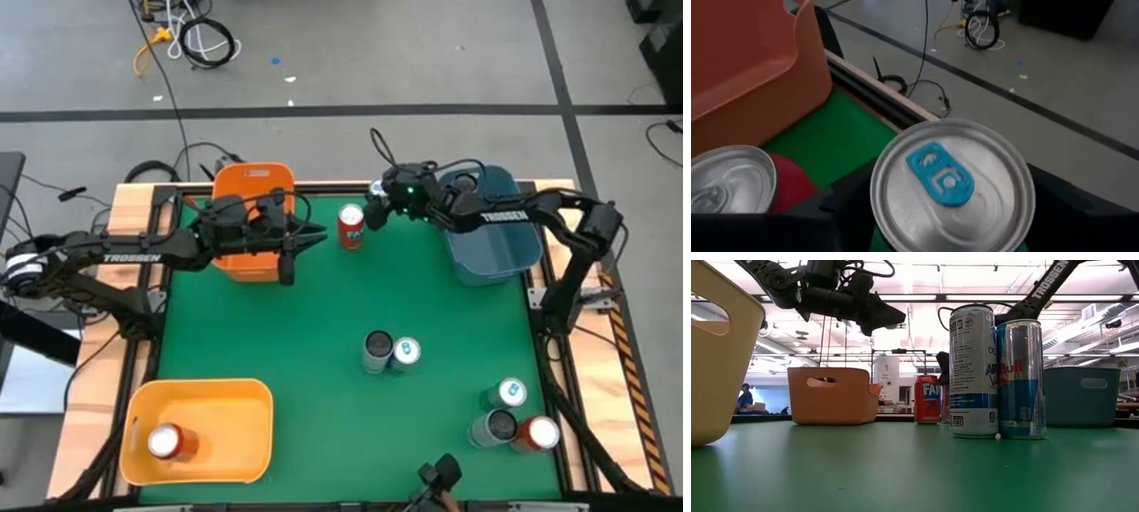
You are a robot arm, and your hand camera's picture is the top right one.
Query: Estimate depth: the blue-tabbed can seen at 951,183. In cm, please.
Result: Roughly 7.3 cm.
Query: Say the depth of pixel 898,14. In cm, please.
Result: Roughly 229.9 cm.
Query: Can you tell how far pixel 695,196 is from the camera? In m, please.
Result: Roughly 0.090 m.
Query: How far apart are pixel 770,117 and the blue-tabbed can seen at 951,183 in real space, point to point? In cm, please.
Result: Roughly 23.3 cm.
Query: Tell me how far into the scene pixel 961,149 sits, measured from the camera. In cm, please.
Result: Roughly 8.1 cm.
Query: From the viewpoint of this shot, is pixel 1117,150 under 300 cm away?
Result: Yes.
